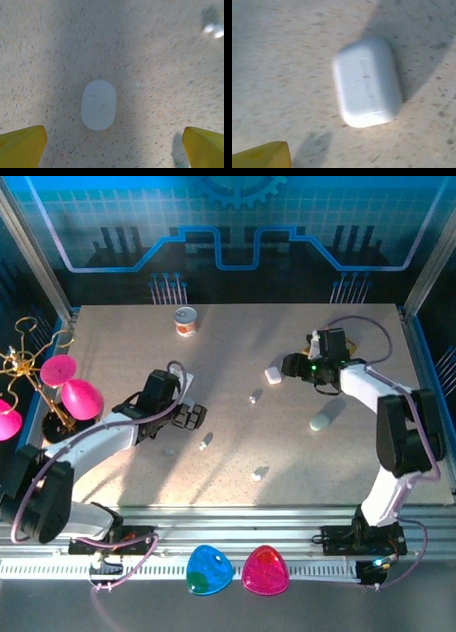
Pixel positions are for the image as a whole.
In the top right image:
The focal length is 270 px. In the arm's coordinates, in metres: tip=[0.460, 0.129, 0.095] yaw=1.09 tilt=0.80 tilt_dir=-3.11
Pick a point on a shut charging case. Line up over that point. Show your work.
Shut charging case: pixel (366, 83)
Going straight down, the gripper lands at: (435, 137)
Offset right in the picture ~ -0.037 m
Offset up in the picture ~ 0.034 m
Picture right, in the arm's axes = (cos(yaw), sin(yaw)) = (cos(1.09), sin(1.09)) = (0.462, 0.887)
Picture up, in the arm's axes = (-sin(yaw), cos(yaw)) = (-0.887, 0.462)
Move = offset right * picture right + offset up * picture up = -0.037 * (0.462, 0.887) + 0.034 * (-0.887, 0.462) = (-0.047, -0.017) m
New position = tip + move = (0.460, 0.129) + (-0.047, -0.017) = (0.413, 0.112) m
Length of the move = sqrt((-0.047)**2 + (-0.017)**2) = 0.050 m
Lined up before the move (within 0.02 m)? 0.050 >= 0.02, so no
